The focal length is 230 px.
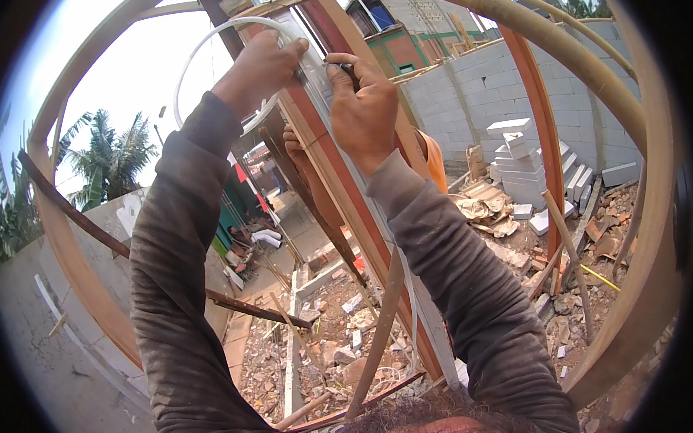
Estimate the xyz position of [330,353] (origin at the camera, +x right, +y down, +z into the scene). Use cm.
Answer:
(-13.7, 122.9, 180.1)

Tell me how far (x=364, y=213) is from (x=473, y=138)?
4.278 meters

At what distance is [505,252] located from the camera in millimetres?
2007

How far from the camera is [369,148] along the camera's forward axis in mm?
230

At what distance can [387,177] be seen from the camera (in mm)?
234

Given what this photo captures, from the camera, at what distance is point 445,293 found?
25.6cm

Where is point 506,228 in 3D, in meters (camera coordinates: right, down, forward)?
(1.870, 0.134, 2.199)

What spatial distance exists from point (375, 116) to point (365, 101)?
0.066 feet

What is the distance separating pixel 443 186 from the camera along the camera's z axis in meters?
0.790

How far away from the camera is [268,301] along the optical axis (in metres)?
4.002

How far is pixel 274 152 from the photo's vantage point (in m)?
0.655

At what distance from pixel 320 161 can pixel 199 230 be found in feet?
0.835

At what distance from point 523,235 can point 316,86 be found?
2.681m

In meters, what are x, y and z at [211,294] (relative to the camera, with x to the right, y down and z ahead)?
(-0.693, 0.403, 0.990)

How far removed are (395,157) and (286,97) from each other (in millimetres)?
253

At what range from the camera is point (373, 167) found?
236 mm

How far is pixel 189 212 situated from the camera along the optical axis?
18.7cm

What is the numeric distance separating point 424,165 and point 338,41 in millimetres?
328
